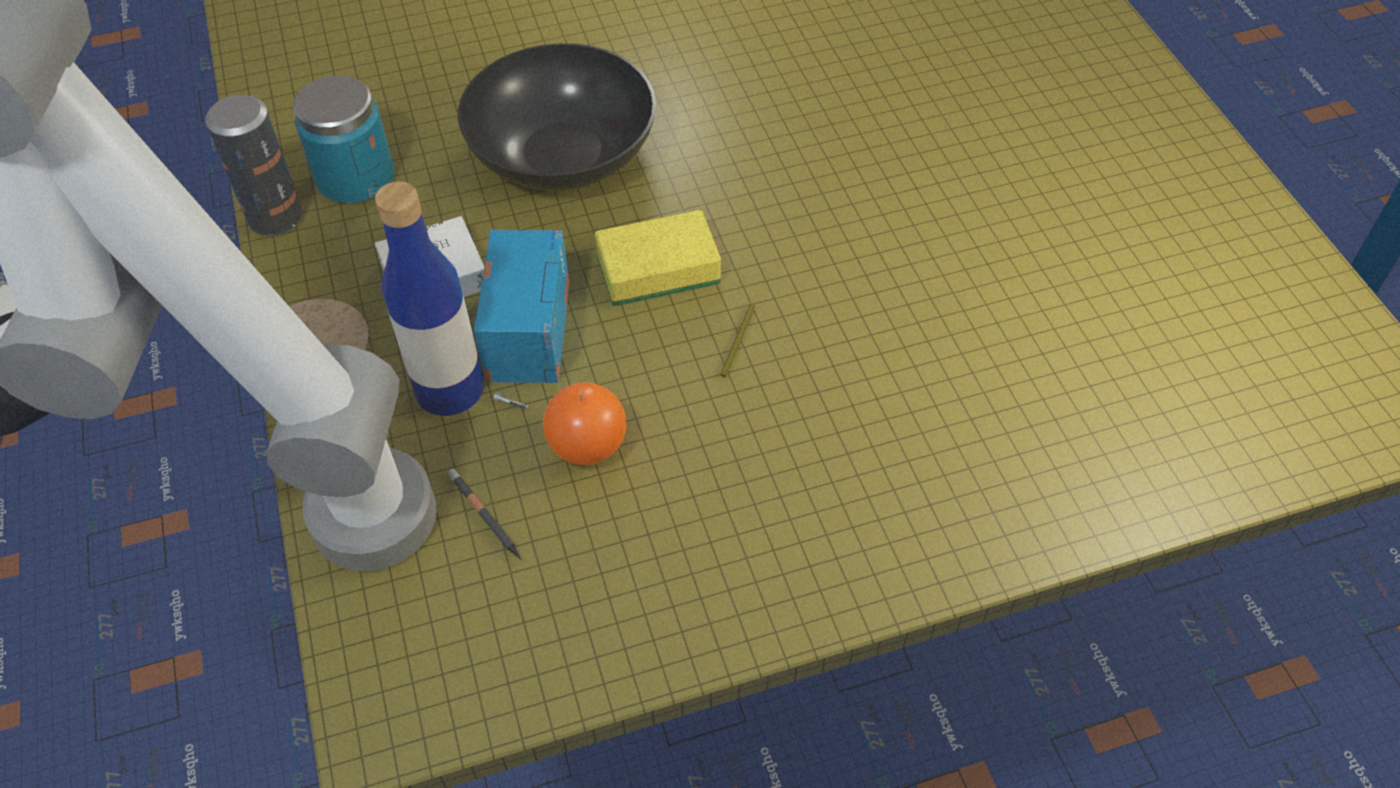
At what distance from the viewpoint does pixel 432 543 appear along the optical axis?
103.0cm

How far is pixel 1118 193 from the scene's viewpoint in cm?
125.5

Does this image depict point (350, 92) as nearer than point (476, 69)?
Yes

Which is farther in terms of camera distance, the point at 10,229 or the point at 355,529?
the point at 355,529

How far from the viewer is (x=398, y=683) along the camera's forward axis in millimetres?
959

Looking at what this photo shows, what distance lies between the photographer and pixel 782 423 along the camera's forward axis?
43.15 inches

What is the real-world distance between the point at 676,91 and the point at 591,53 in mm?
100

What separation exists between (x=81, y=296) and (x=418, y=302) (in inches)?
10.74

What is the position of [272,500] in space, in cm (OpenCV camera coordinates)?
(-66.5, 16.6, 201.4)

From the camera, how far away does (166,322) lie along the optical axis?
7.324ft

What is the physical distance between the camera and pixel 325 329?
1158 millimetres

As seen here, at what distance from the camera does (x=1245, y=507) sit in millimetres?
1041

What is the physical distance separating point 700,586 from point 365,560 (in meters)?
0.26

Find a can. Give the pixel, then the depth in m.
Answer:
[255,164], 1.157 m

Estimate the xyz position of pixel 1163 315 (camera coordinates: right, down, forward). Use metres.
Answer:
(0.416, -0.071, 1.162)

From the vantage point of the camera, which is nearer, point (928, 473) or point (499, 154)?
point (928, 473)

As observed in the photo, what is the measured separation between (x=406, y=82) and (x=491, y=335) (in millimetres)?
427

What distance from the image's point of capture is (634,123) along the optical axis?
4.231 ft

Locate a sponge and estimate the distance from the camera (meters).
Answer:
(657,258), 1.164 meters
